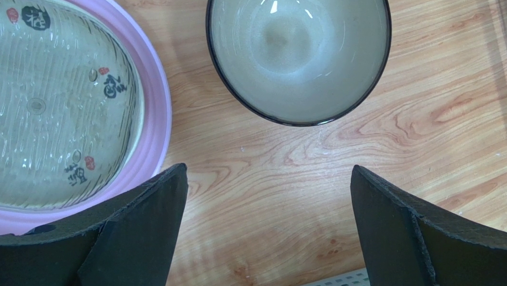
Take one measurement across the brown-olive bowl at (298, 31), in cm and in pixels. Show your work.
Actual span ≈ 12.3 cm
Edges: (207, 43), (390, 43)
Span in pixels = 390 - 207 = 183 px
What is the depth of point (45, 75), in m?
0.226
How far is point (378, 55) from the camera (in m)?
0.214
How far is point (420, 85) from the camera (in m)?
0.302
